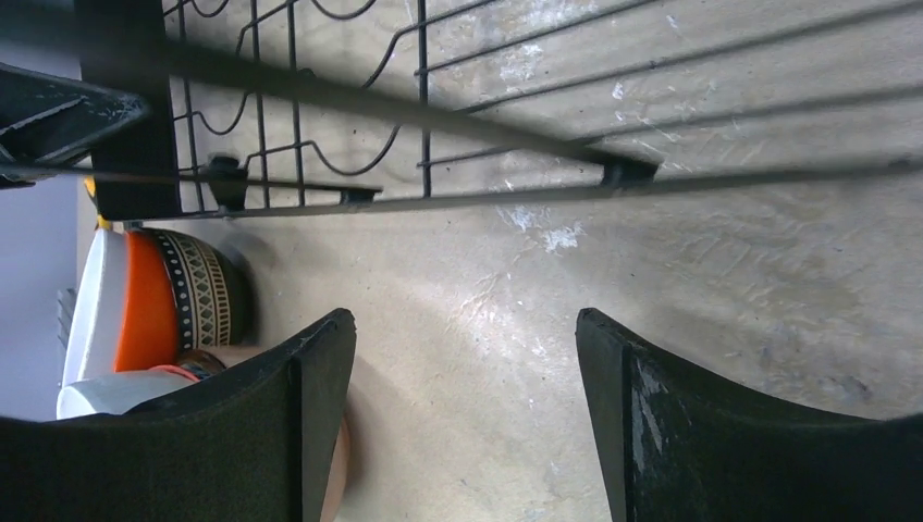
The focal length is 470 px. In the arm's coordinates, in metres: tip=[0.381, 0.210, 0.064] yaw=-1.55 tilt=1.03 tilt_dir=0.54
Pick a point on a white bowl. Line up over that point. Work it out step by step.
White bowl: at (94, 326)
Where the gripper would land: (546, 302)
Error right in the image ≈ -0.213 m
Error up in the image ≈ -0.020 m
Image right, in the arm's axes = (cos(yaw), sin(yaw)) = (cos(-1.55), sin(-1.55)) = (0.021, -1.000)
Image up, in the arm's axes = (-sin(yaw), cos(yaw)) = (1.000, 0.021)
Move = error right × image right + error up × image up = -0.213 × (0.021, -1.000) + (-0.020) × (1.000, 0.021) = (-0.024, 0.213) m
New position = tip + move = (0.381, 0.210) + (-0.024, 0.213) = (0.357, 0.423) m
Distance to move = √((-0.024)² + 0.213²) = 0.214 m
Lined up before the move (within 0.02 m)? 0.214 ≥ 0.02, so no
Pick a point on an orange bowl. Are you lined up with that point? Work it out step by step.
Orange bowl: at (148, 339)
Where the gripper would land: (546, 302)
Error right in the image ≈ -0.205 m
Error up in the image ≈ -0.029 m
Image right, in the arm's axes = (cos(yaw), sin(yaw)) = (cos(-1.55), sin(-1.55)) = (0.021, -1.000)
Image up, in the arm's axes = (-sin(yaw), cos(yaw)) = (1.000, 0.021)
Move = error right × image right + error up × image up = -0.205 × (0.021, -1.000) + (-0.029) × (1.000, 0.021) = (-0.033, 0.204) m
New position = tip + move = (0.381, 0.210) + (-0.033, 0.204) = (0.348, 0.414) m
Distance to move = √((-0.033)² + 0.204²) = 0.207 m
Lined up (within 0.02 m)? 0.207 ≥ 0.02, so no
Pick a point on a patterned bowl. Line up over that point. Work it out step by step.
Patterned bowl: at (212, 294)
Where the gripper would land: (546, 302)
Error right in the image ≈ -0.214 m
Error up in the image ≈ -0.008 m
Image right, in the arm's axes = (cos(yaw), sin(yaw)) = (cos(-1.55), sin(-1.55)) = (0.021, -1.000)
Image up, in the arm's axes = (-sin(yaw), cos(yaw)) = (1.000, 0.021)
Move = error right × image right + error up × image up = -0.214 × (0.021, -1.000) + (-0.008) × (1.000, 0.021) = (-0.012, 0.214) m
New position = tip + move = (0.381, 0.210) + (-0.012, 0.214) = (0.369, 0.424) m
Distance to move = √((-0.012)² + 0.214²) = 0.214 m
Lined up before the move (within 0.02 m)? 0.214 ≥ 0.02, so no
